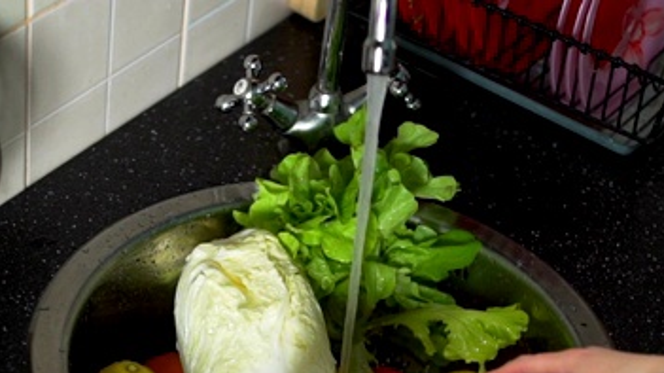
The distance from the camera to the green lettuce is 1.75 metres.
